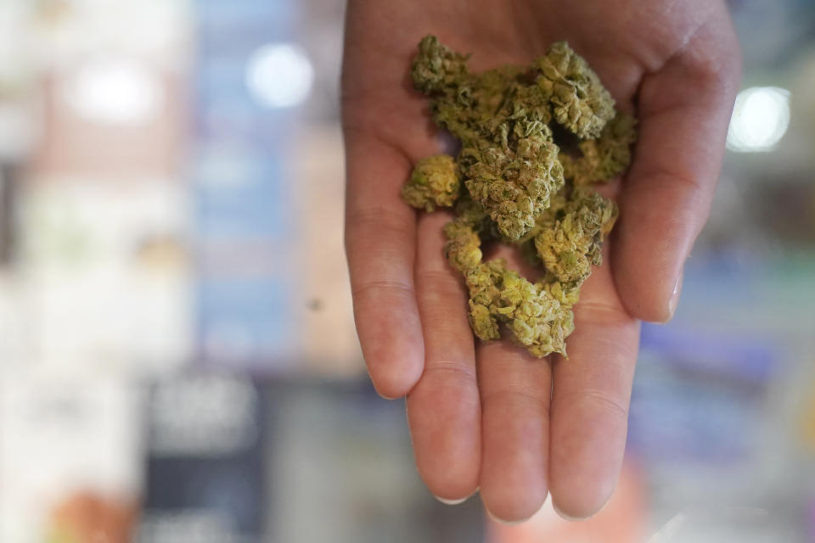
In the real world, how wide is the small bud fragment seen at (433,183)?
1.3 centimeters
